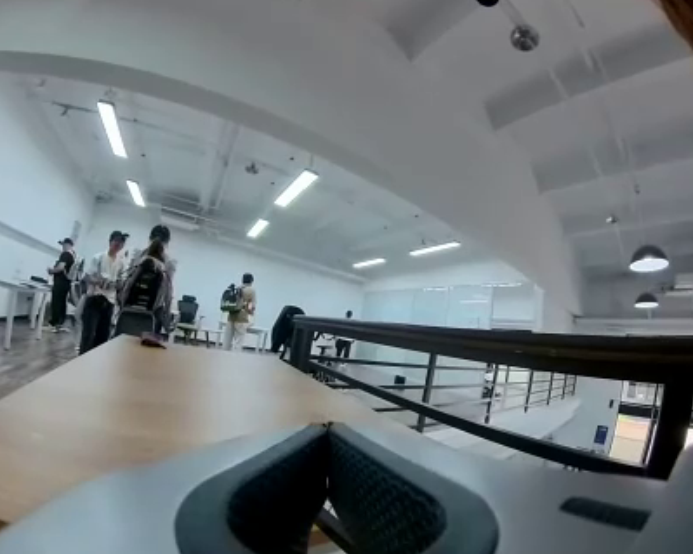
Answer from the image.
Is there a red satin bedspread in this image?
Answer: no
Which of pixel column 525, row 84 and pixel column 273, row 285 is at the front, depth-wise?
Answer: pixel column 525, row 84
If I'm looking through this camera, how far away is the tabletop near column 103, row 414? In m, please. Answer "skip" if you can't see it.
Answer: roughly 0.32 m
